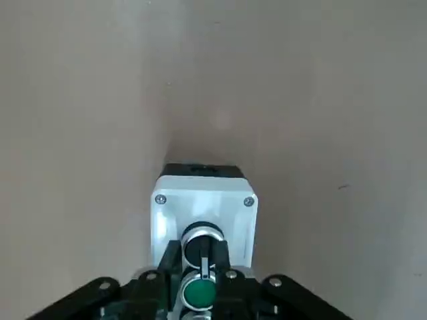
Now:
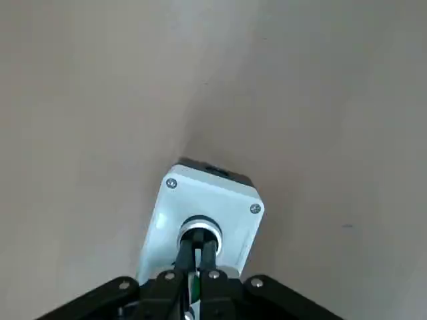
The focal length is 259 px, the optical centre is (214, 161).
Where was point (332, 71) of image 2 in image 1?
[295, 37]
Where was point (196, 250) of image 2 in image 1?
[203, 258]
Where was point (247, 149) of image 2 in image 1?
[228, 138]
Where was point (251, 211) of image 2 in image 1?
[246, 205]
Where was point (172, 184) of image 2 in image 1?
[161, 200]
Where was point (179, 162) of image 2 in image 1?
[164, 171]
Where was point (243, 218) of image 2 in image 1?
[239, 214]
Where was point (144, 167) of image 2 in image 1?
[132, 182]
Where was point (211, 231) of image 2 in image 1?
[212, 236]
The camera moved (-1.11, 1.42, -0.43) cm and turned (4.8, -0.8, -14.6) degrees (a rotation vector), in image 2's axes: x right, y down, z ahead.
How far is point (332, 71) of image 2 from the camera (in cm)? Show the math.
Match in image 1: (295, 37)
Lens distortion: small
Corrected for the turn = (295, 37) rotated by (-4.8, 0.8, 14.6) degrees = (322, 86)
Disparity in y = 86 - 71 = 15 px
Pixels from centre = 86 - 161 = -75 px
Depth = (focal length * move down - pixels from centre * move ahead) / disparity = (259 * 1.42 - (-75) * (-0.43)) / 15 = (367.78 - 32.25) / 15 = 335.53 / 15 = 22.4 cm
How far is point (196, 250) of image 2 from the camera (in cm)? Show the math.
Match in image 1: (203, 258)
Lens distortion: small
Corrected for the turn = (203, 258) rotated by (-4.8, 0.8, 14.6) degrees = (179, 277)
Disparity in y = 277 - 250 = 27 px
Pixels from centre = 277 - 161 = 116 px
Depth = (focal length * move down - pixels from centre * move ahead) / disparity = (259 * 1.42 - 116 * (-0.43)) / 27 = (367.78 - (-49.88)) / 27 = 417.66 / 27 = 15.5 cm
